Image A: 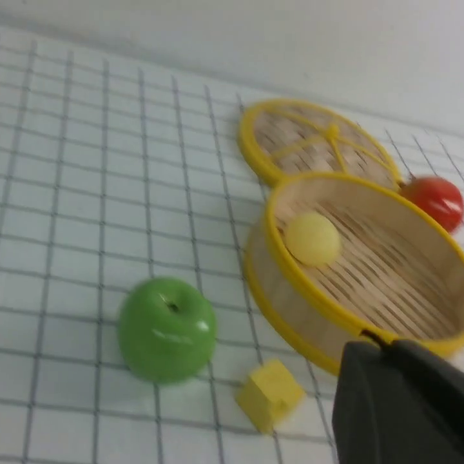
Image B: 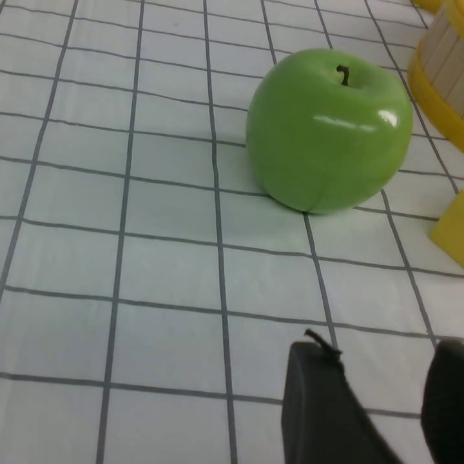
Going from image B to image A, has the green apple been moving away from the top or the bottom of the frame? The top.
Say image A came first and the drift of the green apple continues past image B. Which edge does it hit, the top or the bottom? The top.
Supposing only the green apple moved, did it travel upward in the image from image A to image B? Yes.
